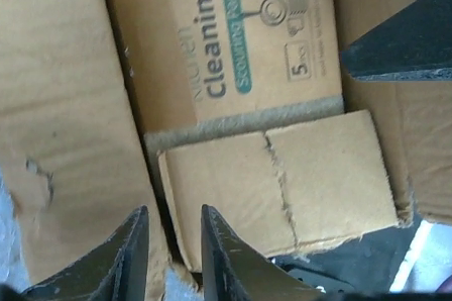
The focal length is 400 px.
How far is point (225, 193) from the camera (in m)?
0.177
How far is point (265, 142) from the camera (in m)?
0.180
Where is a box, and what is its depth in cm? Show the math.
Location: (301, 188)
Endpoints: (170, 214), (384, 172)
Size in the image = sqrt((384 - 170)**2 + (214 - 172)**2) = 218 px
Physical size ~ 10.1 cm
Depth = focal length * physical size / size in the image = 400 * 10.1 / 218 = 18.5 cm
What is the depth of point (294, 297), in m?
0.071
